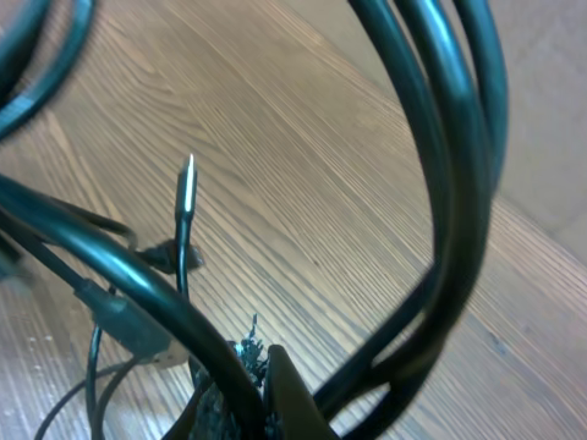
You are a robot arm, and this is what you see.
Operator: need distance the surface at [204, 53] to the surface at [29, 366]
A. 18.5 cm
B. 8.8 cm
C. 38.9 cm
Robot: C. 38.9 cm
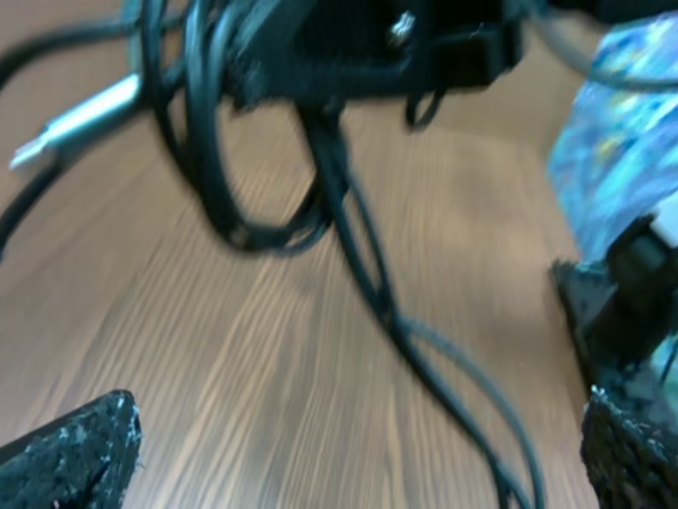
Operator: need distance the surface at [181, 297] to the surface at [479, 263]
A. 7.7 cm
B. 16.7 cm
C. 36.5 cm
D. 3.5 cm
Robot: C. 36.5 cm
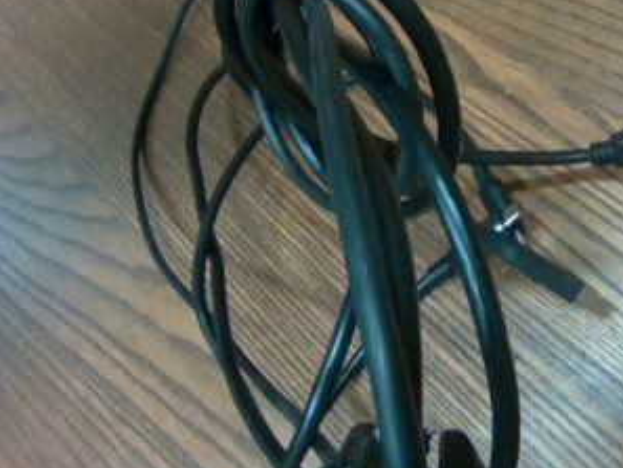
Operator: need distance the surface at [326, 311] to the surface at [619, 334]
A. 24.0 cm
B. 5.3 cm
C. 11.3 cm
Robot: C. 11.3 cm
